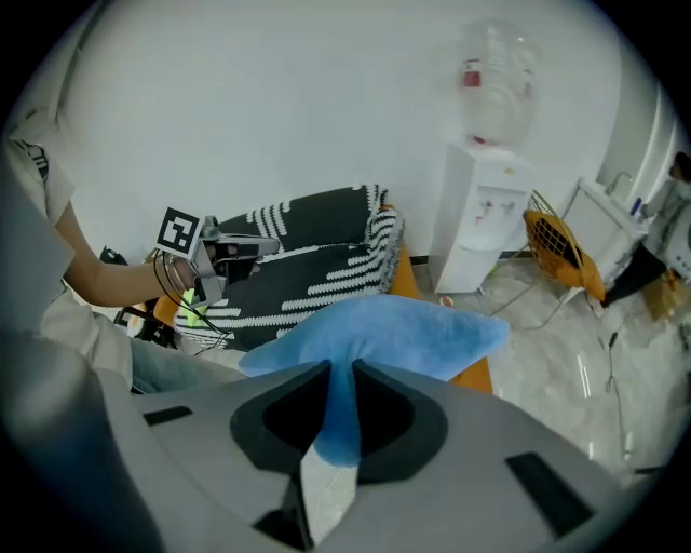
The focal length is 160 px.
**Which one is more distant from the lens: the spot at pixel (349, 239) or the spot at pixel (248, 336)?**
the spot at pixel (349, 239)

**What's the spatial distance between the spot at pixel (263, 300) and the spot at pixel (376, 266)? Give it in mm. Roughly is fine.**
approximately 571 millimeters

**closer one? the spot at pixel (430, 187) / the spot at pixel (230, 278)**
the spot at pixel (230, 278)

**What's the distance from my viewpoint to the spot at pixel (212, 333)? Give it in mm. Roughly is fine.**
approximately 760 millimeters

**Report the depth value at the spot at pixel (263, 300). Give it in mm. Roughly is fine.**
approximately 769 millimeters

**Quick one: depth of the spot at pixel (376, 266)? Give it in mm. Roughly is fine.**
approximately 651 millimeters

